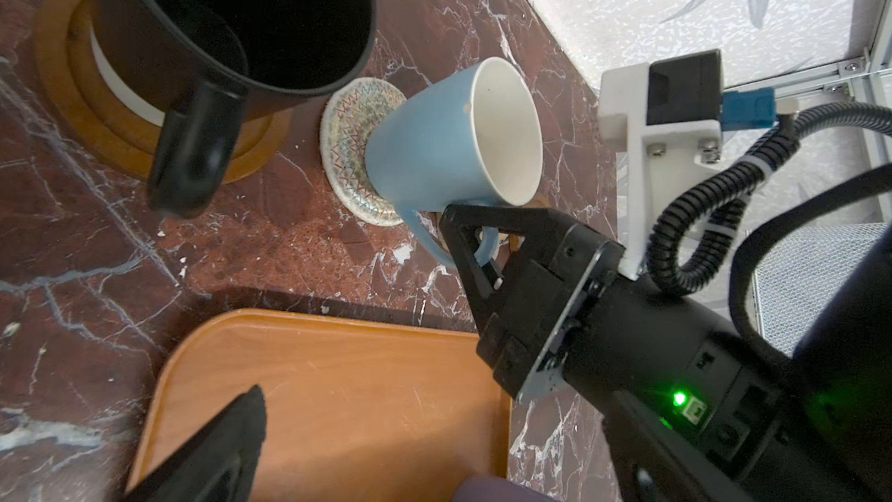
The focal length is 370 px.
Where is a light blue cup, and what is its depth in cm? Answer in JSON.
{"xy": [455, 149], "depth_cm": 19.9}
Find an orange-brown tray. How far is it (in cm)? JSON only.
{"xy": [386, 401], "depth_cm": 27.0}
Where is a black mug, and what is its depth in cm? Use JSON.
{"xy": [235, 6], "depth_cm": 19.1}
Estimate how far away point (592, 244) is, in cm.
13.8
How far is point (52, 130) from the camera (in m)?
0.158
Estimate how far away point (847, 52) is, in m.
0.602
